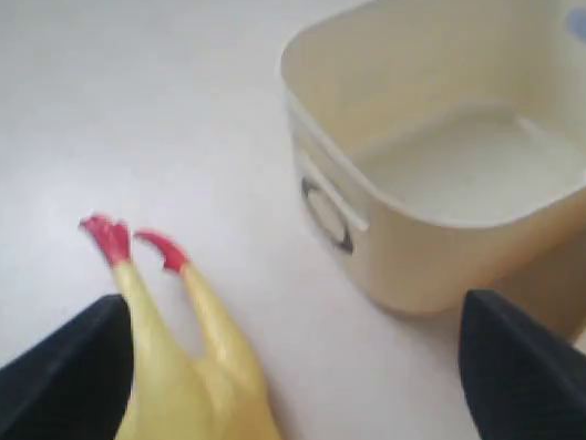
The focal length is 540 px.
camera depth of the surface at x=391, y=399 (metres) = 0.35
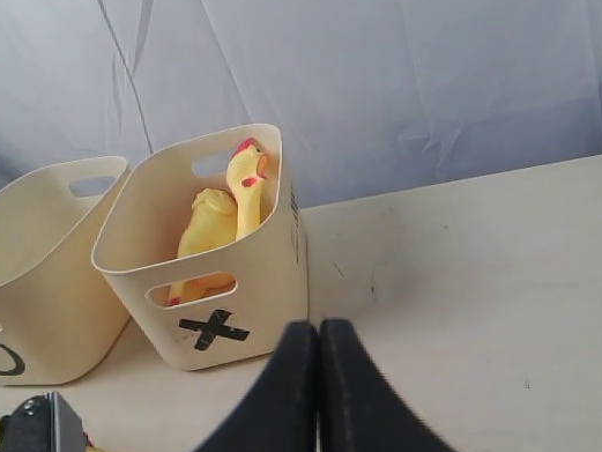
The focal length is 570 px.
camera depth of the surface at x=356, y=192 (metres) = 0.91
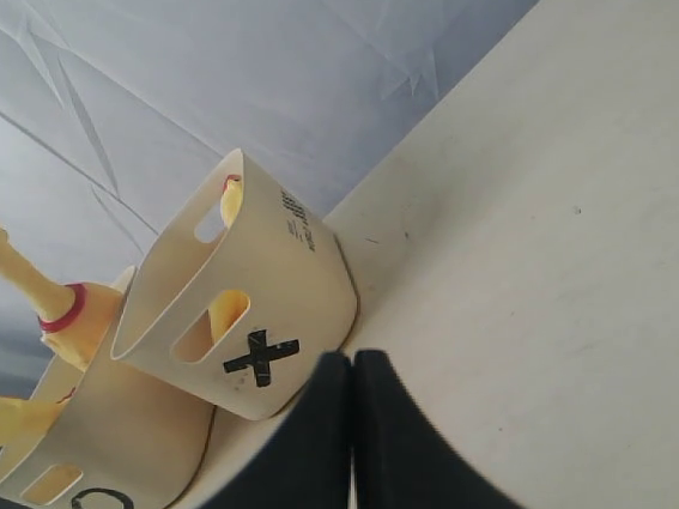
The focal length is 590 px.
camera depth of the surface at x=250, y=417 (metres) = 0.54
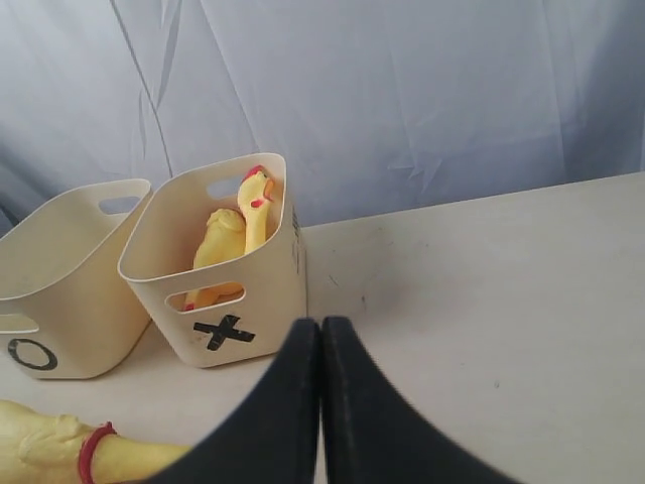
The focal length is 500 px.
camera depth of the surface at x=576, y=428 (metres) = 0.40
